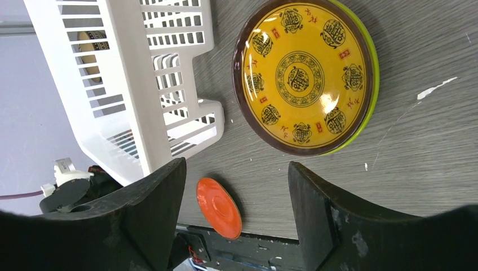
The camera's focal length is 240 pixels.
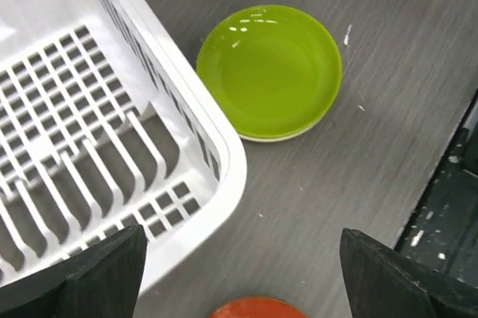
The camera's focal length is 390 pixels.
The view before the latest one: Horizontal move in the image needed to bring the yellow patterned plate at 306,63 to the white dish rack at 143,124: left.
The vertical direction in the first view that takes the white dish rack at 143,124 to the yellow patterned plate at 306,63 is up.
